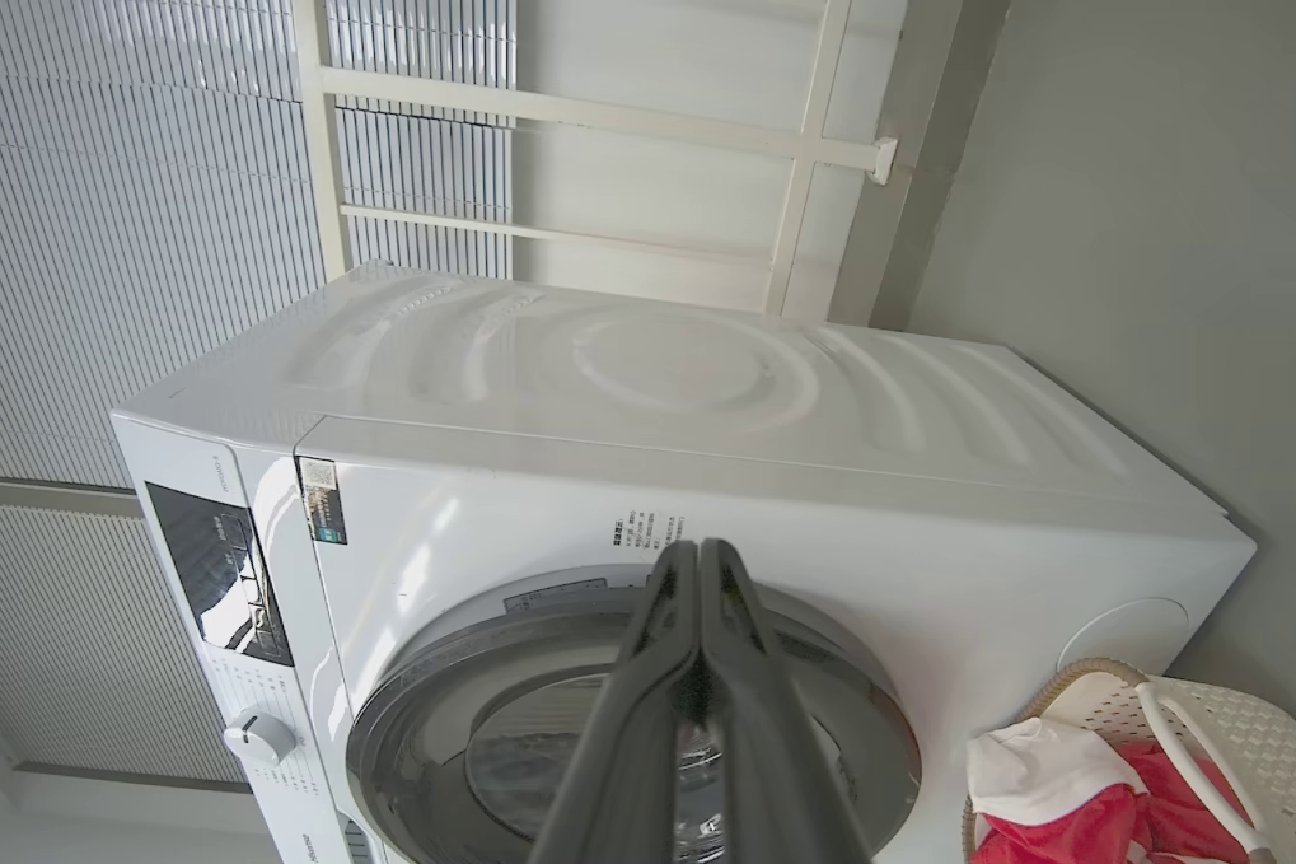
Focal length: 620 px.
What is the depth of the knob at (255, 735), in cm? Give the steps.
True size ≈ 5.6 cm
Endpoints: (237, 717), (280, 760)
Apparent size = sqrt((280 - 237)^2 + (760 - 717)^2) = 61 px
Depth = focal length * true size / apparent size = 620 * 5.6 / 61 = 56.9 cm
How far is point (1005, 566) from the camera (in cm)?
46.3
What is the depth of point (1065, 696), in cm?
49.6
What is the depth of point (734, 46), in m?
1.116
